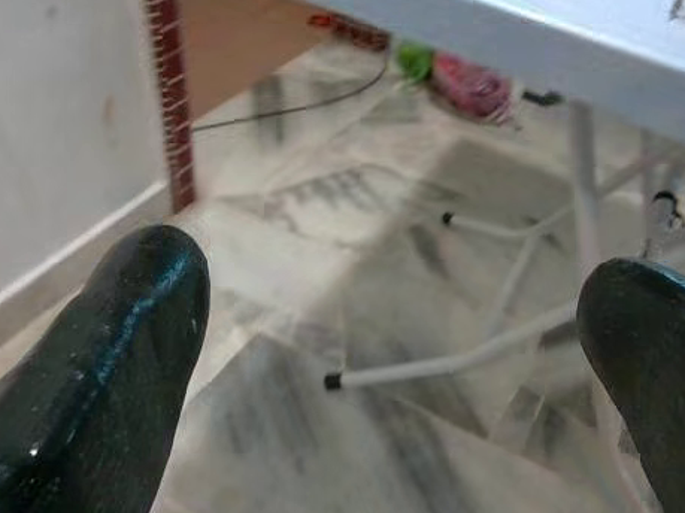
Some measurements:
<question>What's the range from the camera to the surface at (596,312)?
1: 7.8 inches 2: 3.9 inches</question>
<answer>2: 3.9 inches</answer>
<question>What's the range from the camera to the surface at (87,90)?
1: 8.1 inches 2: 38.3 inches 3: 17.6 inches</question>
<answer>2: 38.3 inches</answer>
<question>What's the range from the camera to the surface at (100,21)?
1: 20.0 inches 2: 10.8 inches 3: 37.0 inches 4: 68.7 inches</question>
<answer>3: 37.0 inches</answer>
<question>What's the range from the camera to the surface at (67,324)?
1: 2.8 inches 2: 1.4 inches</question>
<answer>1: 2.8 inches</answer>
<question>What's the range from the camera to the surface at (166,297)?
1: 6.4 inches 2: 3.3 inches</question>
<answer>2: 3.3 inches</answer>
